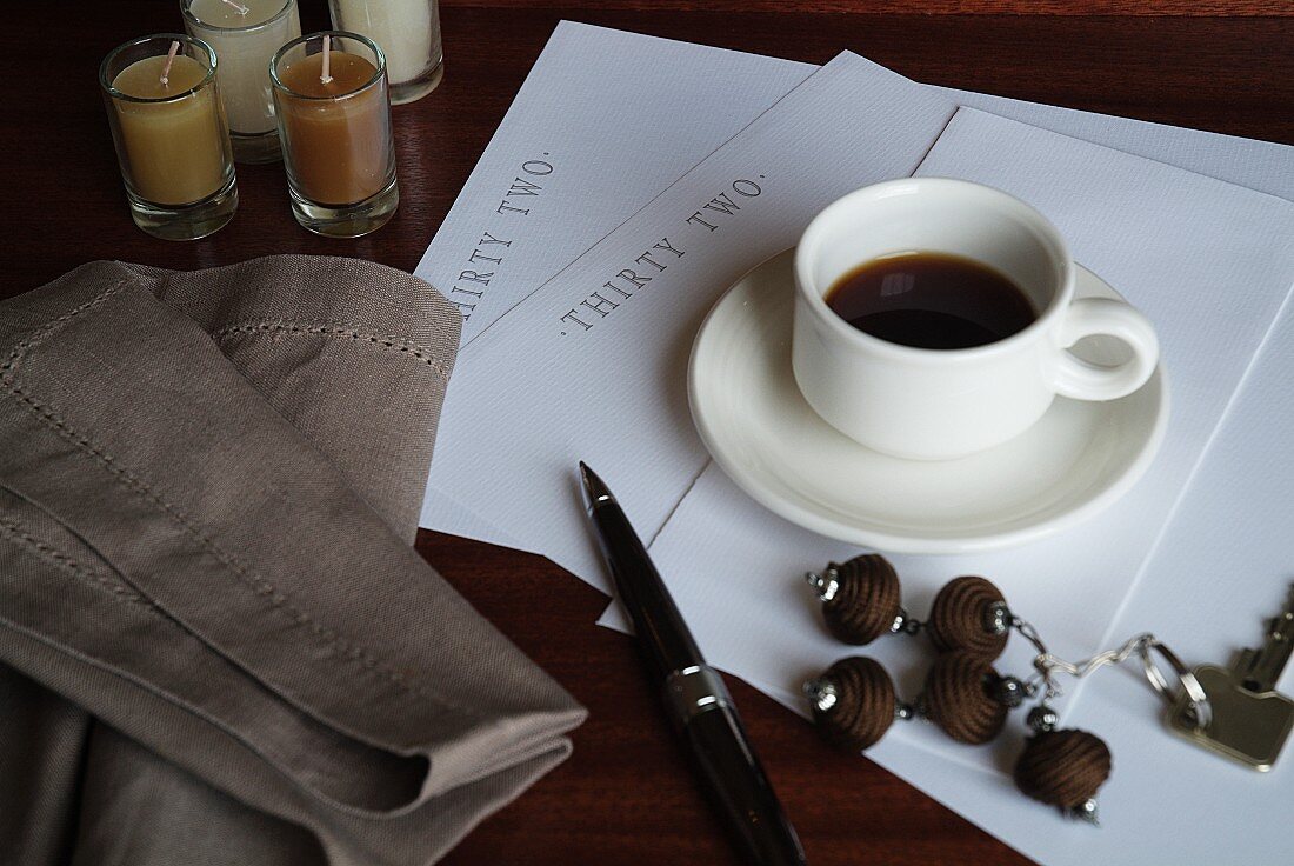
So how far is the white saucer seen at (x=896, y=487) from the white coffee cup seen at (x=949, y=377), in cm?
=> 4.5 cm
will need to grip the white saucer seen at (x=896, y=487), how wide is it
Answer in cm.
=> 13.1 cm
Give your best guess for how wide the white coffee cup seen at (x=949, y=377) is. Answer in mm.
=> 80 mm
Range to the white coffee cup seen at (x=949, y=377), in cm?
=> 53.4 cm
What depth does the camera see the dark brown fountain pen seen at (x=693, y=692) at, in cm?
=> 51.9 cm
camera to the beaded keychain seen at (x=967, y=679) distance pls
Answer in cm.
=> 51.3 cm
